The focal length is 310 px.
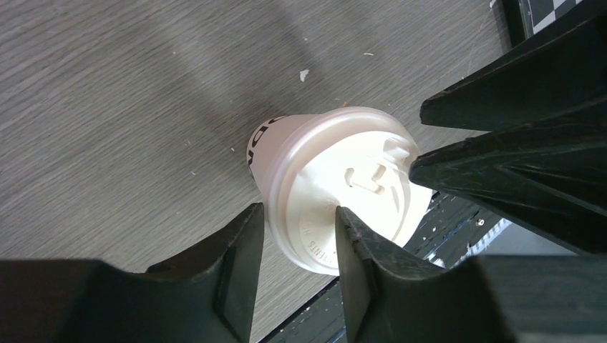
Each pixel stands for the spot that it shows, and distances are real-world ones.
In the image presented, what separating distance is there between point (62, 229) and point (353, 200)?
197 mm

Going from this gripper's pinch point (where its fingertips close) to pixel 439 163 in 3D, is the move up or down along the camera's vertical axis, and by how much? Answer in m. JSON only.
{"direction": "up", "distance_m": 0.022}

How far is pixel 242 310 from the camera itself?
0.321 feet

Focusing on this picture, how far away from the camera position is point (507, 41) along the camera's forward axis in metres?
0.34

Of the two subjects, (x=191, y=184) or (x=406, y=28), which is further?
(x=406, y=28)

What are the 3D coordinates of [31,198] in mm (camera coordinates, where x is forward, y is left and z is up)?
(195, 174, -16)

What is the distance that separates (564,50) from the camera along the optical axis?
0.12 metres

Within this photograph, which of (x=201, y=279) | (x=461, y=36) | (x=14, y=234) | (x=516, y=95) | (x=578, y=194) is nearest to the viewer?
(x=201, y=279)

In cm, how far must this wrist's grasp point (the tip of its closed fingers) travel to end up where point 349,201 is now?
2.5

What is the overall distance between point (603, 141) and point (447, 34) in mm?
249

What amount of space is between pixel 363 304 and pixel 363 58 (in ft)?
0.78

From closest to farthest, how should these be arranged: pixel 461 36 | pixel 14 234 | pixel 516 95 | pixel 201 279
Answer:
1. pixel 201 279
2. pixel 516 95
3. pixel 14 234
4. pixel 461 36

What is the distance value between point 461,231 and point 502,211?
27.8cm

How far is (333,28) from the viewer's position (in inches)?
9.89

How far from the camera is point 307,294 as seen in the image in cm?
31.0

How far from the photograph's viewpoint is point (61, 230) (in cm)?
20.7

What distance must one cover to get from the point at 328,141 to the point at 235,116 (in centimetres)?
12.1

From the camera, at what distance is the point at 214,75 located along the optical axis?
223 mm

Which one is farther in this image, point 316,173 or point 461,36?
point 461,36

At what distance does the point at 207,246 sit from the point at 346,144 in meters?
0.08

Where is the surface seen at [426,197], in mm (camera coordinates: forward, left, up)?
(170, -68, -13)

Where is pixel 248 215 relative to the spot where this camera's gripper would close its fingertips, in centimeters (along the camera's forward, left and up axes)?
(-2.5, 2.0, 0.1)

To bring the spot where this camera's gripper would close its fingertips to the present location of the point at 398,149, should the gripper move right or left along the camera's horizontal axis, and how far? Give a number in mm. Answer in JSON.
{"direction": "right", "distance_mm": 50}

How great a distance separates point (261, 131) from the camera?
22.6 cm

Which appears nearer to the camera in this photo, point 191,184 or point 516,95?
point 516,95

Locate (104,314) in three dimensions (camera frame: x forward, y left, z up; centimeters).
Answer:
(3.5, 2.3, -1.6)

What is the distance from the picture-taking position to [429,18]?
0.29 meters
